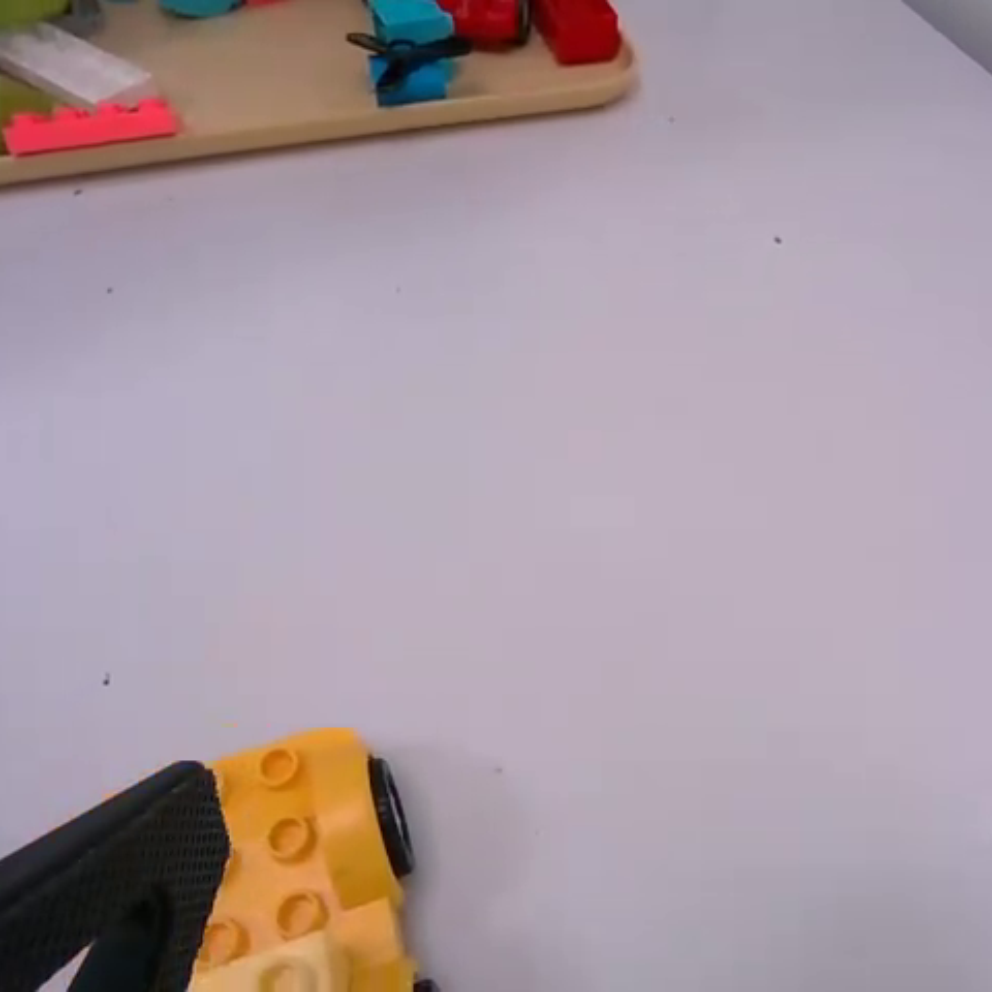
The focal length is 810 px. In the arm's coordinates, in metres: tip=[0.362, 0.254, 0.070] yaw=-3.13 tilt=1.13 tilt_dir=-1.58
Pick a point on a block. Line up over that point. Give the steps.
Block: at (67, 129)
Where the gripper would land: (590, 965)
Error right in the picture ≈ -0.223 m
Error up in the picture ≈ 0.302 m
Picture right, in the arm's axes = (cos(yaw), sin(yaw)) = (cos(-3.13), sin(-3.13)) = (-1.000, -0.012)
Picture up, in the arm's axes = (-sin(yaw), cos(yaw)) = (0.012, -1.000)
Move = error right * picture right + error up * picture up = -0.223 * (-1.000, -0.012) + 0.302 * (0.012, -1.000) = (0.227, -0.299) m
Goal = tip + move = (0.362, 0.254) + (0.227, -0.299) = (0.589, -0.045) m
Length of the move = sqrt(0.227^2 + (-0.299)^2) = 0.375 m
Lined up already (within 0.02 m)? 0.375 >= 0.02, so no
